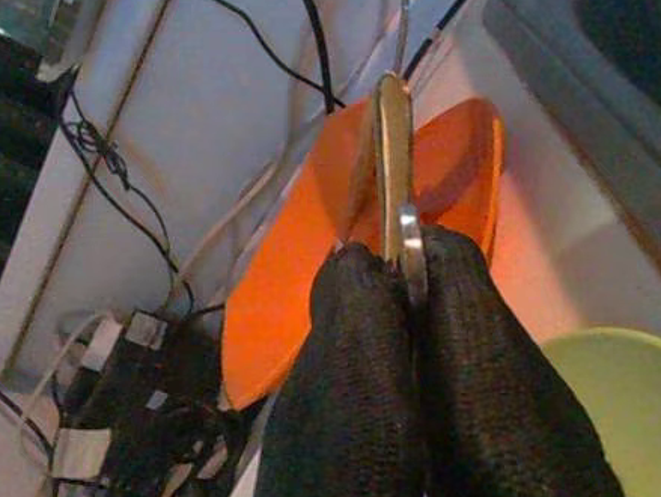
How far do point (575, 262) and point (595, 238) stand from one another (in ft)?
0.036

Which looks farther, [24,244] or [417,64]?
[24,244]

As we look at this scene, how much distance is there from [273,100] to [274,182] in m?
0.078

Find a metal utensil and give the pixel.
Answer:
[393, 163]

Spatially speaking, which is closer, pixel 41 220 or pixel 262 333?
pixel 262 333

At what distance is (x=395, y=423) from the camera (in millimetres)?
61

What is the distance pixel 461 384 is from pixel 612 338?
0.117 metres

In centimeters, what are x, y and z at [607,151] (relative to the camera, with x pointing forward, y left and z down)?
(22.8, -10.7, -3.7)

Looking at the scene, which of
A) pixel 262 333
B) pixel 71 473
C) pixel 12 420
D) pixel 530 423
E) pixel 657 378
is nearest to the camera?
pixel 530 423

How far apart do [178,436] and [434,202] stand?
1.142ft

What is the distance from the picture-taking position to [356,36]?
46.9 centimetres

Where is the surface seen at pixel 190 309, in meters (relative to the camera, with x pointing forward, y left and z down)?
(0.621, 0.141, 0.061)

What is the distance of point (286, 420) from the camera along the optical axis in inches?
2.65

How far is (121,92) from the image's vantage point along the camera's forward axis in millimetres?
493

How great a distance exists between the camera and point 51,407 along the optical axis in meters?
0.678

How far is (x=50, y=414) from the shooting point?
2.214 ft

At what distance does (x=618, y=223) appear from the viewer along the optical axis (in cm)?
20.6

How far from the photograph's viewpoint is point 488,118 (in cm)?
29.3
